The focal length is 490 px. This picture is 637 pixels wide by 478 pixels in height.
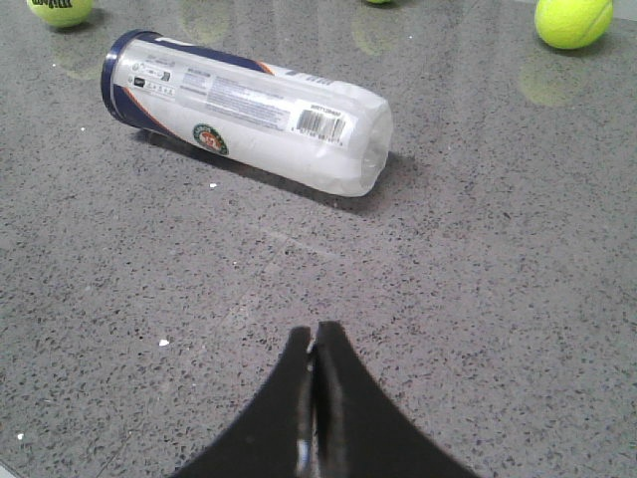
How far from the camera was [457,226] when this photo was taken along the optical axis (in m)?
0.331

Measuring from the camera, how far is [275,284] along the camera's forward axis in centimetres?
30.3

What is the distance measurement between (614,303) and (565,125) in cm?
17.7

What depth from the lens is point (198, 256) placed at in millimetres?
320

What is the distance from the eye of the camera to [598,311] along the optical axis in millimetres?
282

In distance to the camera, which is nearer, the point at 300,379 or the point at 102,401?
the point at 300,379

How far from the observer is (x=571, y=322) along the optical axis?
277mm

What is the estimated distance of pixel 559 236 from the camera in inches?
12.67

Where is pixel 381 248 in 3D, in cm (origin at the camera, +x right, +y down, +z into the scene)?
(4.3, 1.4, 32.0)

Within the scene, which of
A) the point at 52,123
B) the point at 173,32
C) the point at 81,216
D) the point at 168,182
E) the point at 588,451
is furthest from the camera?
the point at 173,32

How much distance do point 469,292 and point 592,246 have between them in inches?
3.59

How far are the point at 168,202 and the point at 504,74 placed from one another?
32.8cm

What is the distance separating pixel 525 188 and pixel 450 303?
0.121 meters

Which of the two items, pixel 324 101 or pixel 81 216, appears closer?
pixel 324 101

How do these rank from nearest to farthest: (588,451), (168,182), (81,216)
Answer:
(588,451) < (81,216) < (168,182)

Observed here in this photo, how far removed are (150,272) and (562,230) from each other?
26.9 cm

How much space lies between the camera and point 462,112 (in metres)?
0.424

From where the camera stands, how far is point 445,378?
0.256m

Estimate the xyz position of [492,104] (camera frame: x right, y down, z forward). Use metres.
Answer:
(0.154, -0.108, 0.430)

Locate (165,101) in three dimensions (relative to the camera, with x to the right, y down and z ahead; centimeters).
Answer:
(-10.9, -9.2, 35.9)

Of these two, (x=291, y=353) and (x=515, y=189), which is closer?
(x=291, y=353)

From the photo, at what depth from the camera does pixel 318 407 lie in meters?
0.095

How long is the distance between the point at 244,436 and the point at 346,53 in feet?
1.580
